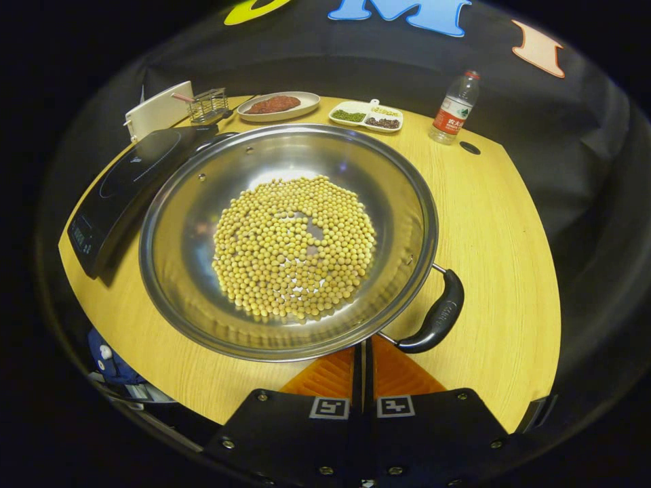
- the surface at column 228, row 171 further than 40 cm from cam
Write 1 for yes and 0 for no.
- 0
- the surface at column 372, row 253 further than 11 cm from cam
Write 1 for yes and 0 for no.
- 1
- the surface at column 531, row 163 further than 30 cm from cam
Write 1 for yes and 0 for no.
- 1
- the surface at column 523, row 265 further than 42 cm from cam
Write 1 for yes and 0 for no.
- 0
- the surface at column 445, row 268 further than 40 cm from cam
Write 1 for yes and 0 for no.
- 0
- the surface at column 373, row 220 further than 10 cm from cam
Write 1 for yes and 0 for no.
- 1
